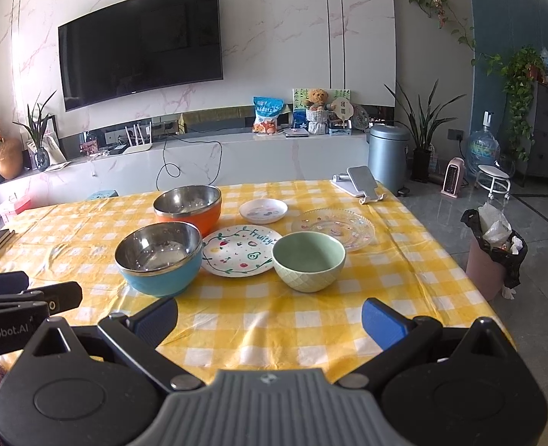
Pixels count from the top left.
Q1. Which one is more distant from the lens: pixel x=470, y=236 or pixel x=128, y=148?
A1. pixel x=128, y=148

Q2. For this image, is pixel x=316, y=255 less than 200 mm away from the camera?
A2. nope

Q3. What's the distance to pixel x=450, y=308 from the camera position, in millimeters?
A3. approximately 331 mm

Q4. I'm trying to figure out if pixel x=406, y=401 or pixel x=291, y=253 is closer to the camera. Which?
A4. pixel x=406, y=401

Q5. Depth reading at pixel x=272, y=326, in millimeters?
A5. approximately 334 mm

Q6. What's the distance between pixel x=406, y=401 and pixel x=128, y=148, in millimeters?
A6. approximately 2083 mm

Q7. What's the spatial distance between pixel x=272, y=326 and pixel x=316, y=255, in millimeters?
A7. approximately 132 mm

